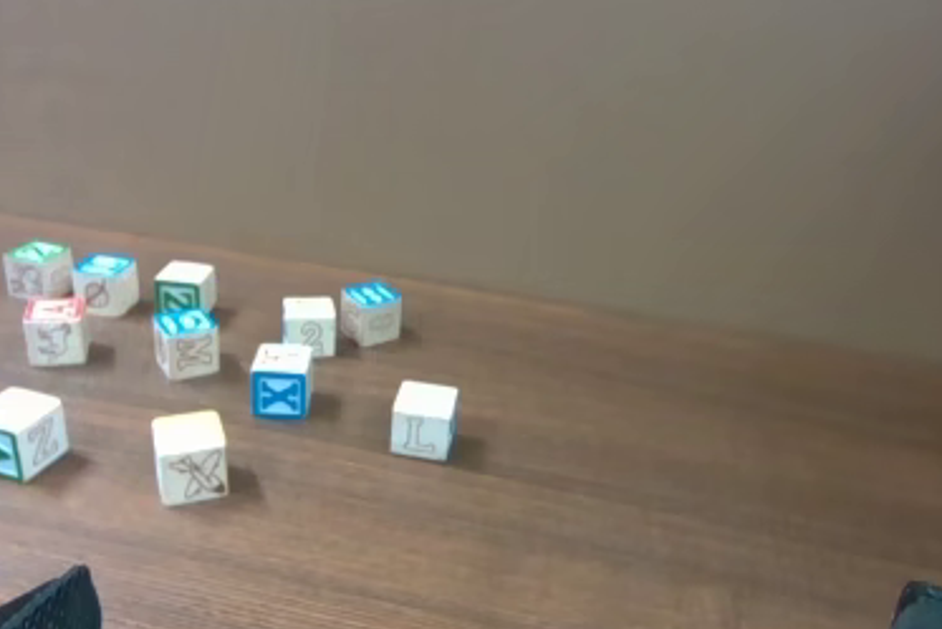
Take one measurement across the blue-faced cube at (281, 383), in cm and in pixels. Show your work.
Physical span ≈ 4.0 cm
Edges: (281, 344), (281, 418)
Apparent span = 418 − 344 = 74 px
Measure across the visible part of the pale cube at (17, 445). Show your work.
Physical span ≈ 4.4 cm
Edges: (7, 390), (25, 482)
Apparent span = √((25 − 7)² + (482 − 390)²) = 94 px
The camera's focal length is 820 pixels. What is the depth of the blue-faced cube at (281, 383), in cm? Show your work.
Distance from the camera = focal length × physical span ÷ apparent span = 820 × 4.0 ÷ 74 = 44.3 cm
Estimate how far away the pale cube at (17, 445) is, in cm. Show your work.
Distance from the camera = focal length × physical span ÷ apparent span = 820 × 4.4 ÷ 94 = 38.4 cm
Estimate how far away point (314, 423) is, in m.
0.448
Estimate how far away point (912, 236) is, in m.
0.581
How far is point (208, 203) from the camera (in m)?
0.652
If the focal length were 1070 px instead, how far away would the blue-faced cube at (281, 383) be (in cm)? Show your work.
Distance from the camera = focal length × physical span ÷ apparent span = 1070 × 4.0 ÷ 74 = 57.8 cm
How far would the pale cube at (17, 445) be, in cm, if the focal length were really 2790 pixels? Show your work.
Distance from the camera = focal length × physical span ÷ apparent span = 2790 × 4.4 ÷ 94 = 130.6 cm
